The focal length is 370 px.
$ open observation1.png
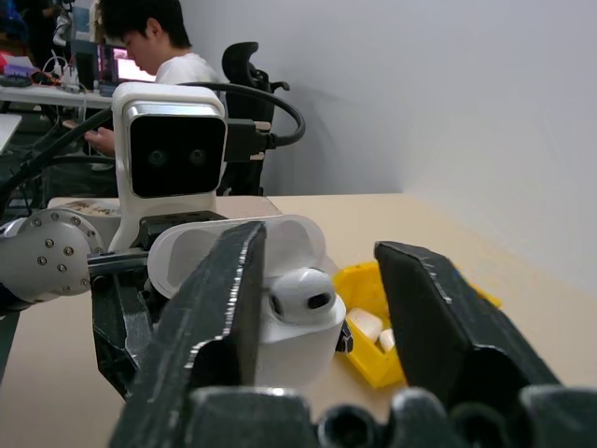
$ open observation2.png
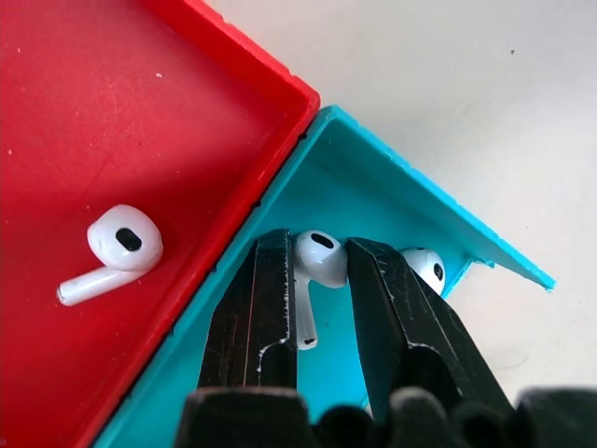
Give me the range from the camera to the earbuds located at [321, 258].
9.4 centimeters

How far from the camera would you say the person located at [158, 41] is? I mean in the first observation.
107.5 centimeters

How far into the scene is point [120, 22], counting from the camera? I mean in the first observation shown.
104.3 centimeters

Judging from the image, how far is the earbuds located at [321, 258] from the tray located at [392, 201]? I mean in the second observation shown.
3.2 centimeters

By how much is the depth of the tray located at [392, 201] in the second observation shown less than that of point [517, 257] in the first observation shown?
58.9 centimeters

